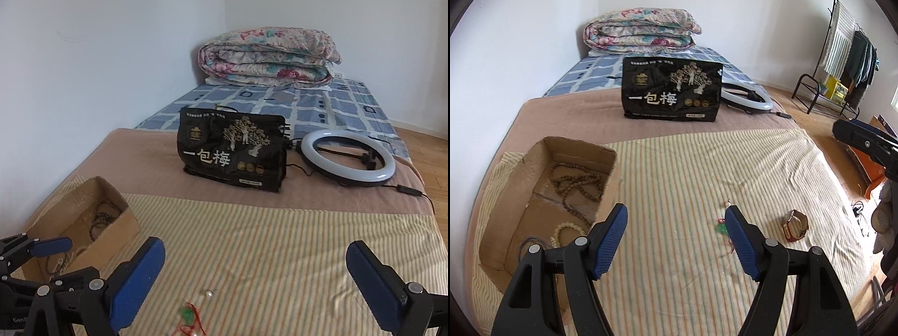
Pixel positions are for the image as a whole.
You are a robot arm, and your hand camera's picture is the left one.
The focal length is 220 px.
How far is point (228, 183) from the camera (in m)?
0.47
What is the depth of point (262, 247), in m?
0.33
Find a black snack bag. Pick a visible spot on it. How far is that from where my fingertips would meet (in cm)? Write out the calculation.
Where the fingertips would meet: pixel (255, 236), depth ≈ 12.9 cm
Black snack bag: pixel (232, 152), depth ≈ 43.7 cm
Ahead = object depth - fingertip depth = 43.7 - 12.9 = 30.8 cm
Right of the fingertips ≈ -4.3 cm
Down from the fingertips ≈ -8.3 cm
Distance = √(ahead² + right² + down²) = √(30.8² + (-4.3)² + (-8.3)²) = 32.2 cm
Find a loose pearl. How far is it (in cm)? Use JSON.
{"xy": [210, 293], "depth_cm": 27.1}
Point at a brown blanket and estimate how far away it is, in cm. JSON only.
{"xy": [145, 155], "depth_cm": 56.6}
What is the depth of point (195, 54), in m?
1.09
